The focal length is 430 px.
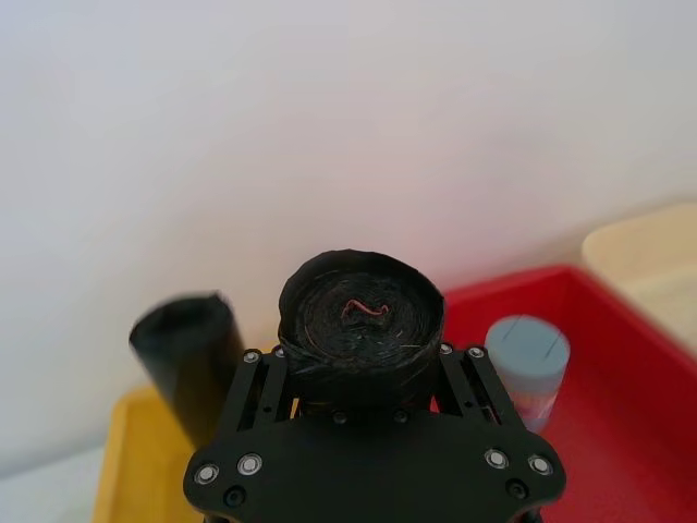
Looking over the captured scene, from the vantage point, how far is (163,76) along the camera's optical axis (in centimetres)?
23.7

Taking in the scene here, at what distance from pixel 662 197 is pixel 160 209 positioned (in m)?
0.448

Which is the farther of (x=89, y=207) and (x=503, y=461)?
(x=89, y=207)

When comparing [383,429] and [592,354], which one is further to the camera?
[592,354]

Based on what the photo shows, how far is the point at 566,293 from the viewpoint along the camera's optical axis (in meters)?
0.369

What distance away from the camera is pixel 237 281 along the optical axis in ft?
1.060

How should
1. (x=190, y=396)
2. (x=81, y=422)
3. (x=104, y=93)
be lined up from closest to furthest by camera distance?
1. (x=190, y=396)
2. (x=104, y=93)
3. (x=81, y=422)

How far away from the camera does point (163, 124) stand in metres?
0.251

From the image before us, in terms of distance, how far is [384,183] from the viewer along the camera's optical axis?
0.312 m

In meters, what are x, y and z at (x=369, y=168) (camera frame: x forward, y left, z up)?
(0.302, -0.016, 0.067)

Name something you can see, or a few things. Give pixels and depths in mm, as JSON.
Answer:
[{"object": "garbage bag", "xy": [359, 323], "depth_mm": 131}]

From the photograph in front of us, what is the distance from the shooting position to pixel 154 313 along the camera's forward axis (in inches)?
8.48

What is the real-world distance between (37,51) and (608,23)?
0.349 metres

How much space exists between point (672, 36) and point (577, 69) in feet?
0.254

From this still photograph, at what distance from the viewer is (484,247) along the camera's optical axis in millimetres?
376

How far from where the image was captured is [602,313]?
0.336 metres

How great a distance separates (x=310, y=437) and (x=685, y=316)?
42.8 cm

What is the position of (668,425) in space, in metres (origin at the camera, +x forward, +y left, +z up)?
(0.297, -0.225, -0.114)
